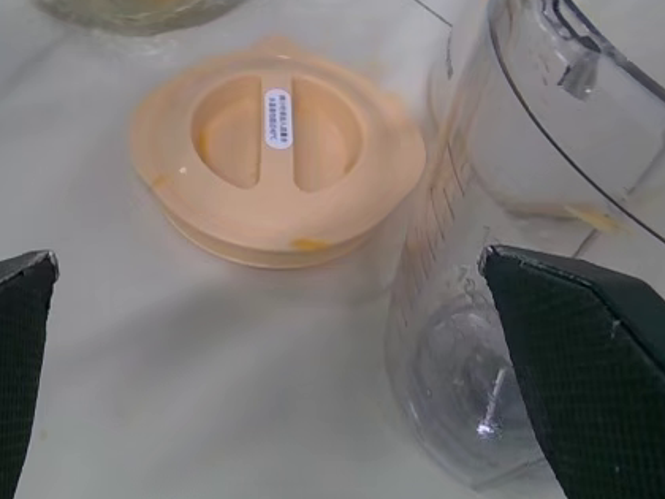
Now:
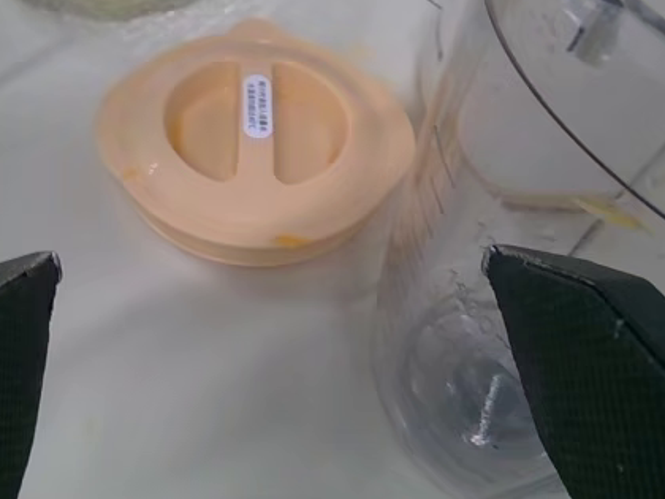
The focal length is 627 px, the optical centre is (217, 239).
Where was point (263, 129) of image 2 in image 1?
[284, 140]
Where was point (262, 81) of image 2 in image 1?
[282, 95]
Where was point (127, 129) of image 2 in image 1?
[157, 138]
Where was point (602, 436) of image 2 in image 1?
on the gripper
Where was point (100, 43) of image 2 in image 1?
[128, 57]
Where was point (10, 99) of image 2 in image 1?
[44, 109]
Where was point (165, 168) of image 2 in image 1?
[192, 176]
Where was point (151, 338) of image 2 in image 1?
[179, 333]
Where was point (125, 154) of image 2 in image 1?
[155, 162]
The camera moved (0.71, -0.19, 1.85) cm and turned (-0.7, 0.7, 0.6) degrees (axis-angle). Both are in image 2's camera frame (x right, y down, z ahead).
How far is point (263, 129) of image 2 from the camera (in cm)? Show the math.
Match in image 1: (284, 140)
Lens distortion: small
Corrected for the turn = (284, 140) rotated by (0.7, -0.7, -0.6) degrees = (275, 132)
Shift in x = 275 - 263 = 12 px
Pixels from centre = 275 - 217 = 58 px
Depth = (focal length * move right - pixels from centre * move ahead) / shift = (627 * 0.71 - 58 * 1.85) / 12 = (445.17 - 107.3) / 12 = 337.87 / 12 = 28.2 cm
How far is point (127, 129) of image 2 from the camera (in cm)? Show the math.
Match in image 1: (157, 138)
Lens distortion: small
Corrected for the turn = (157, 138) rotated by (0.7, -0.7, -0.6) degrees = (148, 131)
Shift in x = 148 - 127 = 21 px
Pixels from centre = 148 - 217 = -69 px
Depth = (focal length * move right - pixels from centre * move ahead) / shift = (627 * 0.71 - (-69) * 1.85) / 21 = (445.17 - (-127.65)) / 21 = 572.82 / 21 = 27.3 cm
